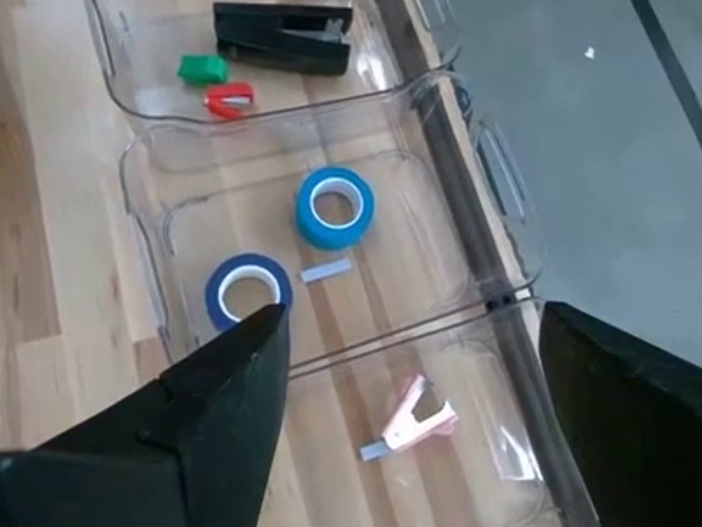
With pixel rows counted downward from the top edge, which has the larger row number, the pink stapler remover near (407, 429) or the black stapler near (275, 35)?
Answer: the pink stapler remover
Which way in the image would the pink stapler remover near (407, 429) need to slide to cover the black stapler near (275, 35), right or left?
Answer: left
If you walked around to the far side and faced the camera, would the black stapler near (275, 35) be on your left or right relative to the pink stapler remover near (407, 429)?
Answer: right
